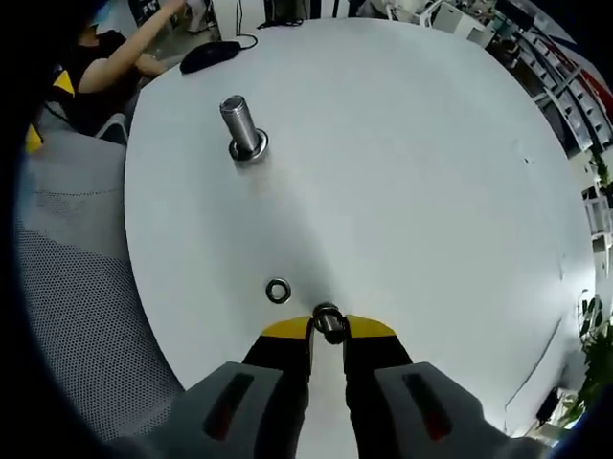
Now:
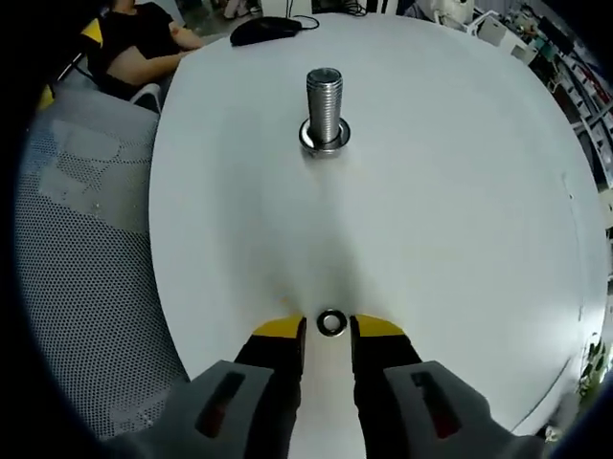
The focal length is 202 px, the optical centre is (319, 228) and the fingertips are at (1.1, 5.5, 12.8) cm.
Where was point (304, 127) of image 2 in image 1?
[233, 142]
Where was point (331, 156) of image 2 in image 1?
[256, 162]
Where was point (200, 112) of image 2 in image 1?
[159, 139]
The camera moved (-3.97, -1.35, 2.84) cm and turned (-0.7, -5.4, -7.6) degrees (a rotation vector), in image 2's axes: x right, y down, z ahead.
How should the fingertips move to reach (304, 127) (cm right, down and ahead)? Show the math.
In image 1: (233, 142)
Lens distortion: too large to triangulate
Depth by eye ≈ 13.6 cm
Right of the camera ≈ -1.1 cm
Down from the camera ≈ -7.5 cm
Offset = (right, down, depth) − fingertips = (-1.1, -7.5, 13.6) − (1.1, 5.5, 12.8) = (-2.2, -13.0, 0.8) cm
Would the fingertips close on that exact spot? no
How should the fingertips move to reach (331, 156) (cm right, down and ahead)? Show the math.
In image 1: (256, 162)
Lens distortion: too large to triangulate
Depth by eye ≈ 14.7 cm
Right of the camera ≈ 0.9 cm
Down from the camera ≈ -5.5 cm
Offset = (right, down, depth) − fingertips = (0.9, -5.5, 14.7) − (1.1, 5.5, 12.8) = (-0.2, -11.0, 1.9) cm
Would the fingertips close on that exact spot? no
